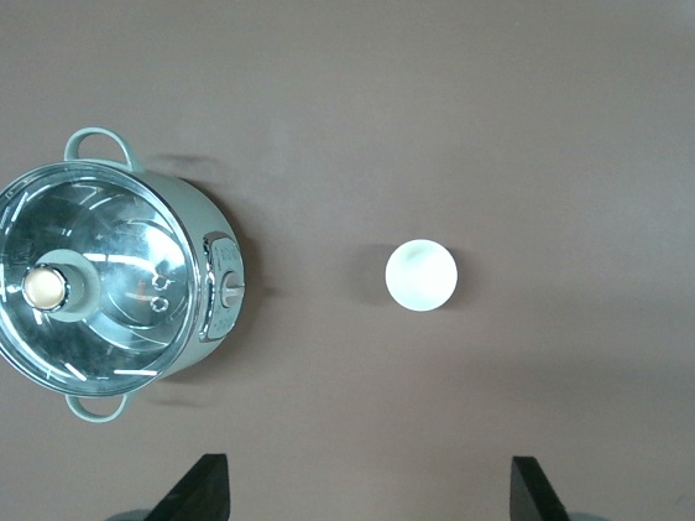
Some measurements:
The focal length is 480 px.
Measured only along the gripper's pointing direction, how far away from the fingertips is the white cup at (422,274)? Use cm. No need to be exact. Leave out the unit.
Answer: 38
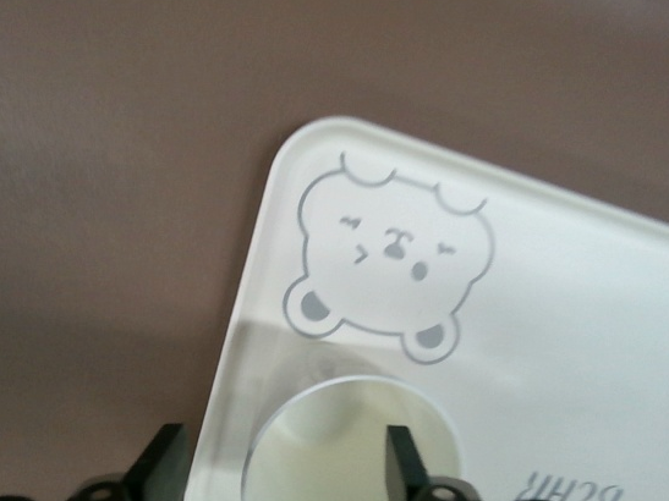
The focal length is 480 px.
Measured only along the gripper's pointing direction, how far away from the fingertips is the white cup at (314,491)? Use cm. No need to be exact. Leave out the unit.
Answer: 3
